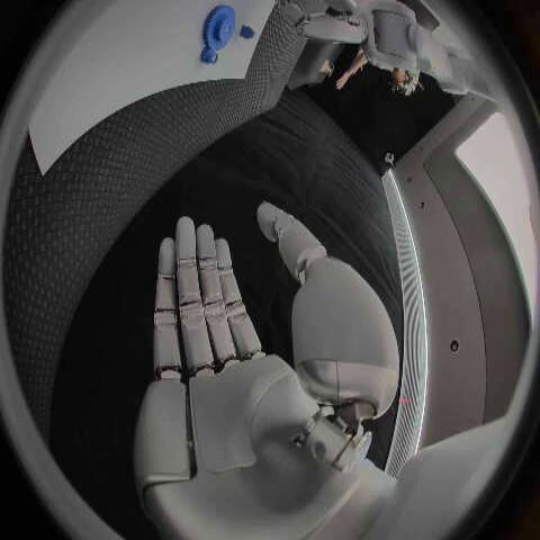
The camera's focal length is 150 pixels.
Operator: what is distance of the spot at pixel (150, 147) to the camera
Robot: The spot at pixel (150, 147) sits about 0.161 m away.
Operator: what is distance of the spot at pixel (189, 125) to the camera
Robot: The spot at pixel (189, 125) sits about 0.213 m away.
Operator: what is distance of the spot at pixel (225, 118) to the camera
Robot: The spot at pixel (225, 118) sits about 0.306 m away.
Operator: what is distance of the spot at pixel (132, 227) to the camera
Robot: The spot at pixel (132, 227) sits about 0.205 m away.
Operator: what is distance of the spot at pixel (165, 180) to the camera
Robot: The spot at pixel (165, 180) sits about 0.243 m away.
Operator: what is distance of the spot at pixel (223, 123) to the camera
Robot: The spot at pixel (223, 123) sits about 0.312 m away.
